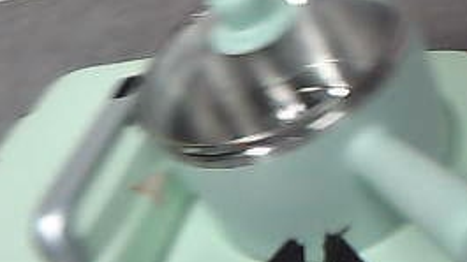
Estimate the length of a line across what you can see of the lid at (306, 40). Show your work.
Actual size ≈ 14.4 cm
Edge pixels: (140, 104), (398, 6)
Size in the image = √((398 − 140)² + (104 − 6)²) = 276 px
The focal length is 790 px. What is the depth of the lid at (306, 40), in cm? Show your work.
Depth = focal length × actual size / size in the image = 790 × 14.4 / 276 = 41.2 cm
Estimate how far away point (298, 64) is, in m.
0.416
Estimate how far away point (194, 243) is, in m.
0.465
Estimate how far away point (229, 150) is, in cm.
36.8
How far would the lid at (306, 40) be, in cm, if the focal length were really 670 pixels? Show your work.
Depth = focal length × actual size / size in the image = 670 × 14.4 / 276 = 35.0 cm
